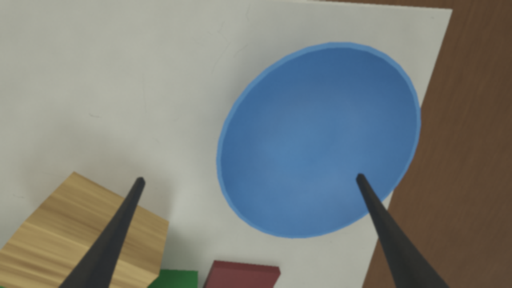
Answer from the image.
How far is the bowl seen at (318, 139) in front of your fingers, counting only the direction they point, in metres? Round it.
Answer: 0.08 metres
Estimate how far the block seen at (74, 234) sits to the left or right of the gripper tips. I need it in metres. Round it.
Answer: 0.11 metres to the left
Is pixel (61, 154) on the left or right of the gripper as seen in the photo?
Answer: left
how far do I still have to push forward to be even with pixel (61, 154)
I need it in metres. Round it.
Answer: 0.05 metres
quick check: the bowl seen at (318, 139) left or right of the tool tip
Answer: right
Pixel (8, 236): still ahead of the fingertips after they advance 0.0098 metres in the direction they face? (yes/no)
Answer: yes
